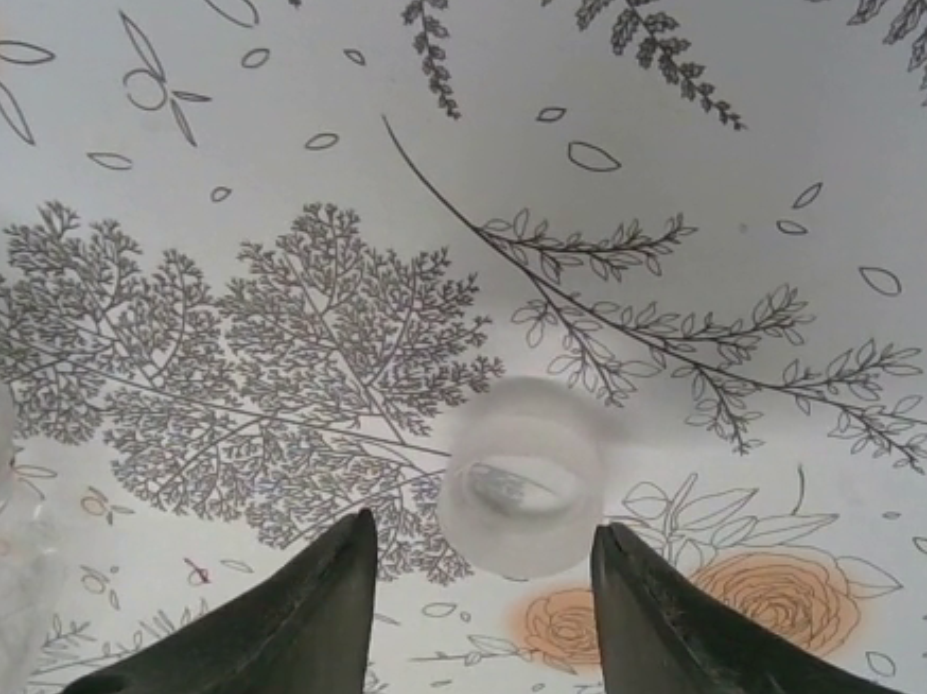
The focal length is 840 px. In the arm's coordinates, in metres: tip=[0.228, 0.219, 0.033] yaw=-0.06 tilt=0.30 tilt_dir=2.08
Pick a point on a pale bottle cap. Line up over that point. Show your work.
Pale bottle cap: at (522, 478)
Spot straight below the gripper: (503, 455)
Error right in the picture ≈ 0.004 m
Error up in the picture ≈ -0.006 m
Picture right, in the arm's axes = (cos(yaw), sin(yaw)) = (cos(-0.06), sin(-0.06)) = (0.998, -0.060)
Picture up, in the arm's axes = (-sin(yaw), cos(yaw)) = (0.060, 0.998)
Move = error right × picture right + error up × picture up = 0.004 × (0.998, -0.060) + (-0.006) × (0.060, 0.998) = (0.004, -0.006) m
Target = tip + move = (0.228, 0.219) + (0.004, -0.006) = (0.232, 0.213) m
Length of the move = √(0.004² + (-0.006)²) = 0.007 m
Lined up before the move (within 0.02 m)? 0.007 < 0.02, so yes
